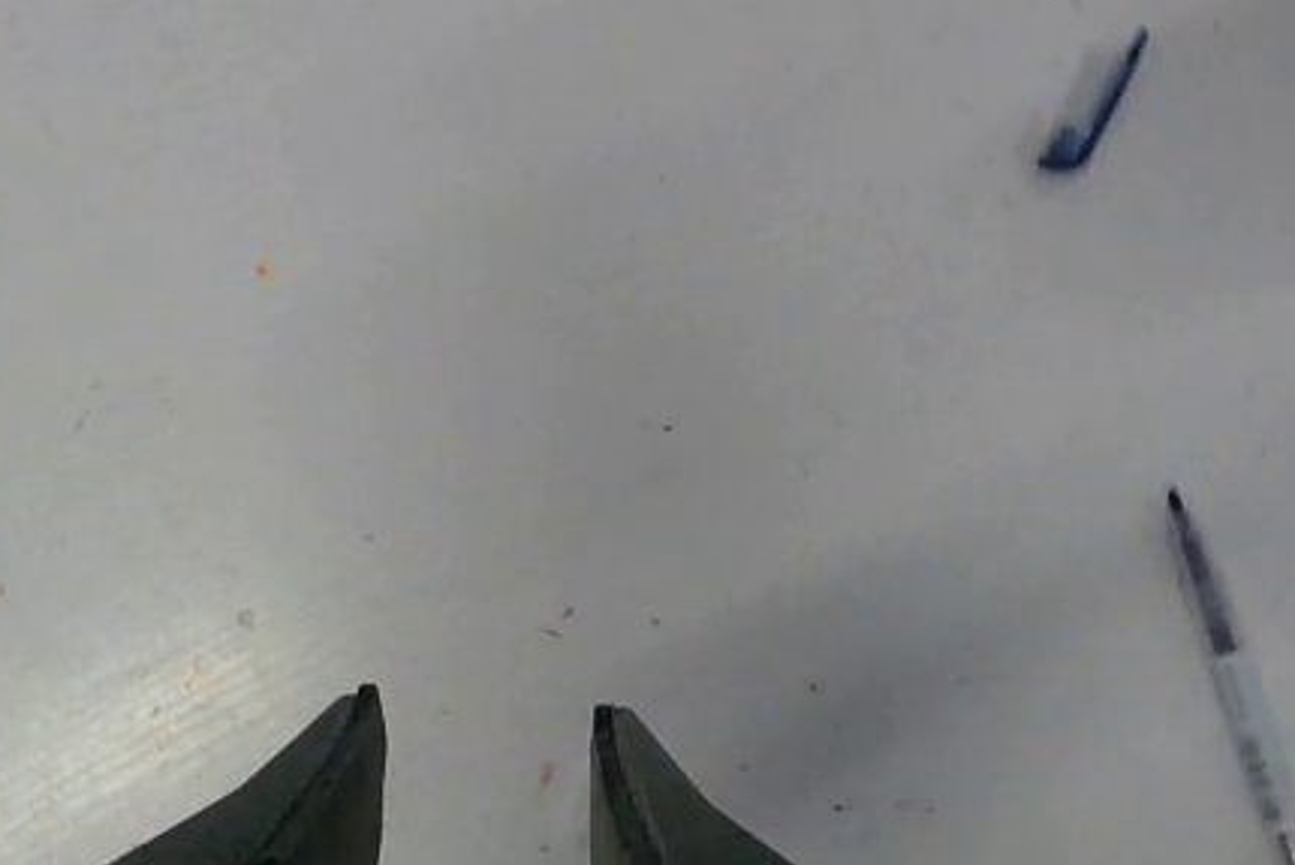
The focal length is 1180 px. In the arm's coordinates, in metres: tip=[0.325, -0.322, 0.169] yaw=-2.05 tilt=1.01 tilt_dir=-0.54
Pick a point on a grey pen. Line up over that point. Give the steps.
Grey pen: at (1248, 715)
Spot straight below the gripper: (456, 733)
Offset right in the picture ≈ 0.211 m
Offset up in the picture ≈ 0.007 m
Picture right, in the arm's axes = (cos(yaw), sin(yaw)) = (cos(-2.05), sin(-2.05)) = (-0.461, -0.887)
Picture up, in the arm's axes = (-sin(yaw), cos(yaw)) = (0.887, -0.461)
Move = offset right * picture right + offset up * picture up = 0.211 * (-0.461, -0.887) + 0.007 * (0.887, -0.461) = (-0.091, -0.190) m
New position = tip + move = (0.325, -0.322) + (-0.091, -0.190) = (0.234, -0.512) m
Length of the move = sqrt((-0.091)^2 + (-0.190)^2) = 0.211 m
Already lined up (within 0.02 m)? 0.211 >= 0.02, so no
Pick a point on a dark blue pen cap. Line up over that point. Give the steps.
Dark blue pen cap: at (1094, 103)
Spot straight below the gripper: (456, 733)
Offset right in the picture ≈ 0.174 m
Offset up in the picture ≈ 0.176 m
Picture right, in the arm's axes = (cos(yaw), sin(yaw)) = (cos(-2.05), sin(-2.05)) = (-0.461, -0.887)
Picture up, in the arm's axes = (-sin(yaw), cos(yaw)) = (0.887, -0.461)
Move = offset right * picture right + offset up * picture up = 0.174 * (-0.461, -0.887) + 0.176 * (0.887, -0.461) = (0.076, -0.235) m
New position = tip + move = (0.325, -0.322) + (0.076, -0.235) = (0.401, -0.557) m
Length of the move = sqrt(0.076^2 + (-0.235)^2) = 0.247 m
Already lined up (within 0.02 m)? 0.247 >= 0.02, so no
